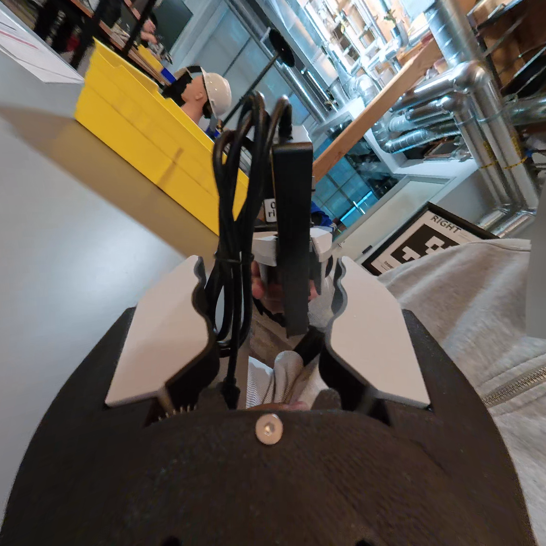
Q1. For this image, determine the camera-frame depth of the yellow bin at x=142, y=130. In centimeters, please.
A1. 33.6 cm

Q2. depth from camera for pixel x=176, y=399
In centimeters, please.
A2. 6.4 cm

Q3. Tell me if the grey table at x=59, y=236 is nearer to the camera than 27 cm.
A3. yes

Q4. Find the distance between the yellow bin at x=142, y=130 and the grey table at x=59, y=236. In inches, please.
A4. 9.6 in

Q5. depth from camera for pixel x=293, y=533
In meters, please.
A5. 0.037 m

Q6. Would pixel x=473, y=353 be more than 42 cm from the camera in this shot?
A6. no

